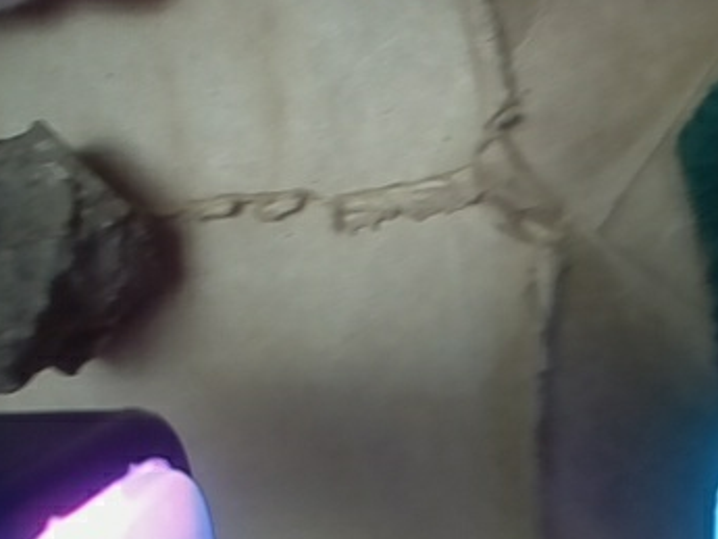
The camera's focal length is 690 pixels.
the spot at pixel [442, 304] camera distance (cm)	11
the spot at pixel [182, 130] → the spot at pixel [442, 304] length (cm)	5
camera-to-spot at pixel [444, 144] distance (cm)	11
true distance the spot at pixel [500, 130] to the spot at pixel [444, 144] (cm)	1
